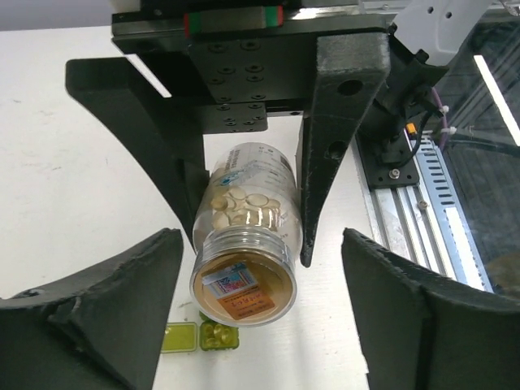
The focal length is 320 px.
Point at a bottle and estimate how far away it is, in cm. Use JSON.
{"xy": [248, 233], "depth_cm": 12.0}
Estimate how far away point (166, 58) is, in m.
0.118
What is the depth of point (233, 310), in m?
0.125
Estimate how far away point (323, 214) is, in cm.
41.0
